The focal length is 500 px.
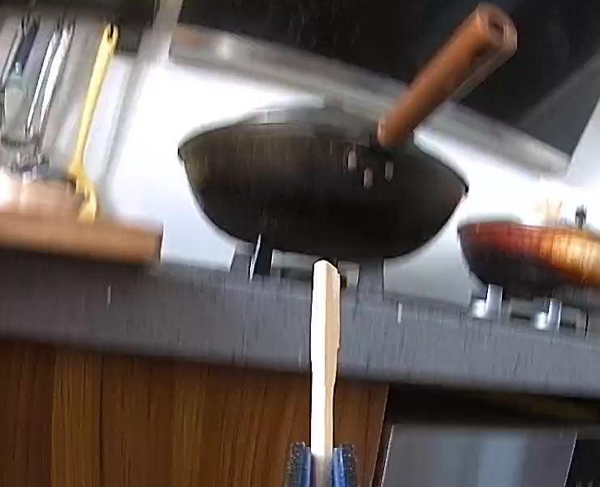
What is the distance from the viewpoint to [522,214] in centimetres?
106.8

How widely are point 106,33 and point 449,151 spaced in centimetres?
71.1

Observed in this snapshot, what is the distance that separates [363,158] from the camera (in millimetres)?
472

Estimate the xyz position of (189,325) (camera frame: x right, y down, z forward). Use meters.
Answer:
(-0.058, 0.042, 0.257)

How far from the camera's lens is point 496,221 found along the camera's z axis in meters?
0.72

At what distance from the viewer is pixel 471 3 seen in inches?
32.99

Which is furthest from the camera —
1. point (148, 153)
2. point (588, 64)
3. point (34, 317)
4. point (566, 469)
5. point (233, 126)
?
point (588, 64)

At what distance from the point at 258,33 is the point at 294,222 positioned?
1.524 ft

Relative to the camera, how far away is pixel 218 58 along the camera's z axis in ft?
2.72

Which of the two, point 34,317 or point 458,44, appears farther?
point 458,44

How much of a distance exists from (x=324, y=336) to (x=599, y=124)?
1385mm

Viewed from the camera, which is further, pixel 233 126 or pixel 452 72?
pixel 233 126

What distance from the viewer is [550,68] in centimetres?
91.9

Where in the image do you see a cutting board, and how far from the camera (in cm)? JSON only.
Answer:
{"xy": [39, 234], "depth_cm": 20.8}

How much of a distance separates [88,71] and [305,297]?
2.379 ft

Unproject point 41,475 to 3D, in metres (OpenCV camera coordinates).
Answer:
(-0.157, 0.131, 0.247)

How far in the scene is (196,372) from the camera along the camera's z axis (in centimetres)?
28.2

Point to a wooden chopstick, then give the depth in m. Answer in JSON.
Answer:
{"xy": [325, 360], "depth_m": 0.136}

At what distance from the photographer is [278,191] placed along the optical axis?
1.646 ft
